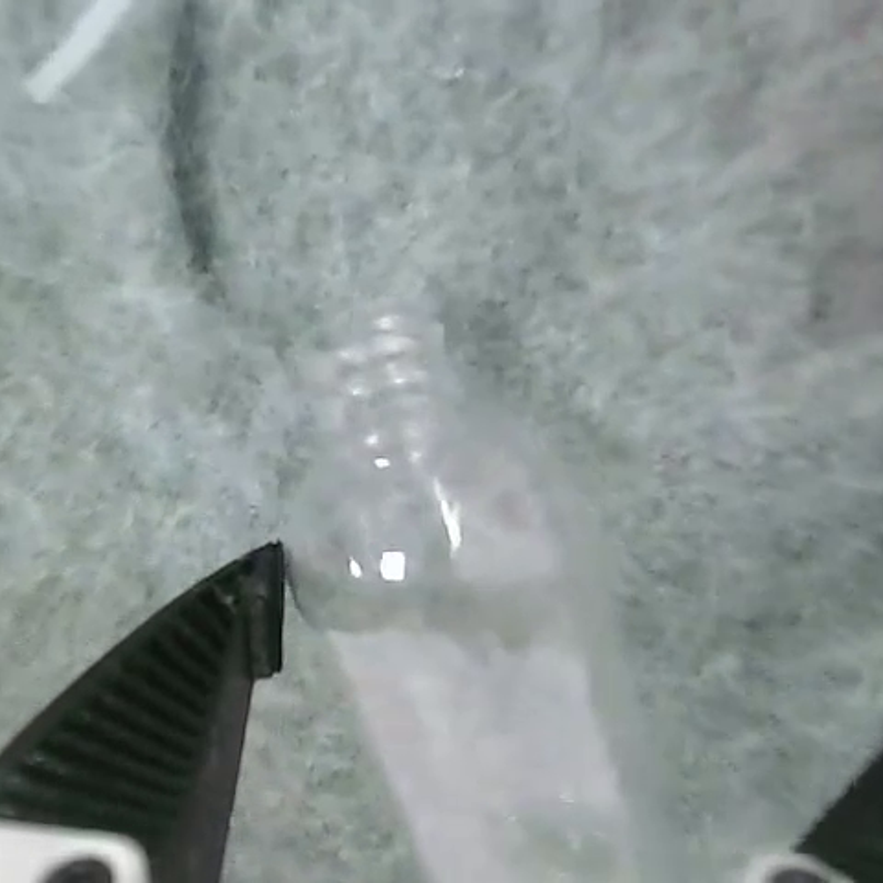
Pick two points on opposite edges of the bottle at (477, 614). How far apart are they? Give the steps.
True span ~ 5.2 cm
Opposite edges: (348, 677), (602, 554)
Span in pixels = sqrt((602 - 348)**2 + (677 - 554)**2) = 282 px
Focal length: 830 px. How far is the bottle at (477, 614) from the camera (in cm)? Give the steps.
Depth = focal length * true span / span in pixels = 830 * 5.2 / 282 = 15.3 cm
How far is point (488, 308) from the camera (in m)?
0.123
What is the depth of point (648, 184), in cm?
11.4
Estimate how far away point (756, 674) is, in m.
0.143
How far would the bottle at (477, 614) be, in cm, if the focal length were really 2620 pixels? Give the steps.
Depth = focal length * true span / span in pixels = 2620 * 5.2 / 282 = 48.3 cm
